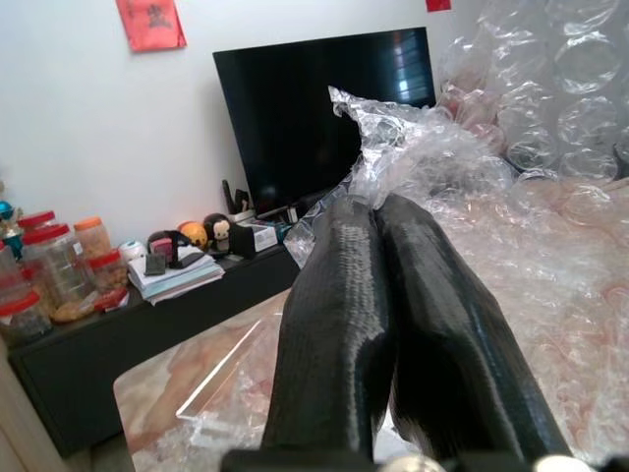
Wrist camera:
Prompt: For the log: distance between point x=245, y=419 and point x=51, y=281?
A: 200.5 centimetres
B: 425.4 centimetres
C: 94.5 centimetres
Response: C

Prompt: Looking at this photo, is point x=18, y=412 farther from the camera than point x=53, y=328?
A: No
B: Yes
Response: A

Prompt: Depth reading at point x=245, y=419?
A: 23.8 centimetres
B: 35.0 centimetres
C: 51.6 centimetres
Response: B

